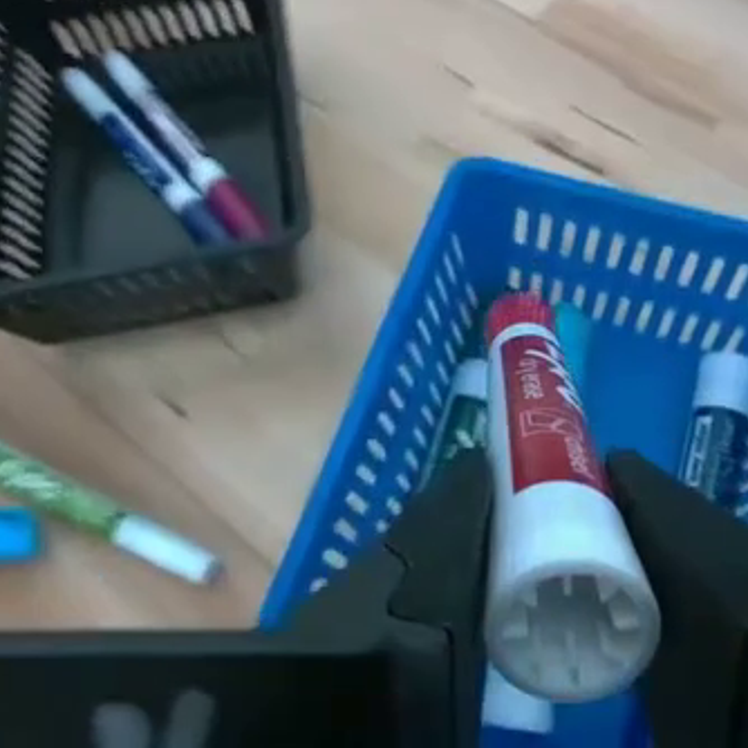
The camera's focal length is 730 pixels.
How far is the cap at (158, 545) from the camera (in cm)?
21.8
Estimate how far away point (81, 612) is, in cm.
20.4
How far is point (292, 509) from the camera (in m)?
0.216
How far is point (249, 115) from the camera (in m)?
0.281
